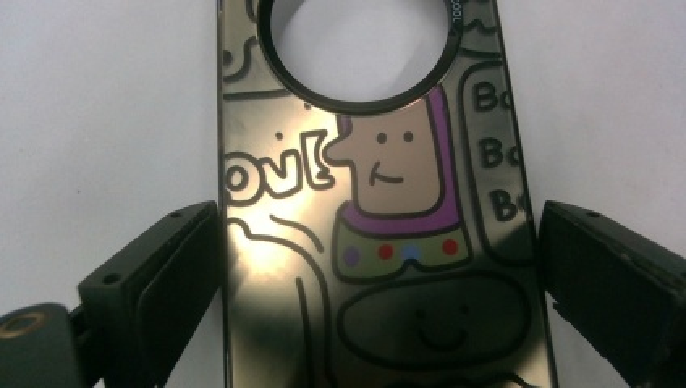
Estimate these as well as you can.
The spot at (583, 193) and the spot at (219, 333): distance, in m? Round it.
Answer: 0.10 metres
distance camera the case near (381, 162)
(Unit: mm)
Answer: 89 millimetres
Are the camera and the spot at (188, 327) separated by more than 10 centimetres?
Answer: No
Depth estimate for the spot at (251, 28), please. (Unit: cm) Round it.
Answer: 10 centimetres
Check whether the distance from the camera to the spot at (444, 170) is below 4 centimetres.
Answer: No
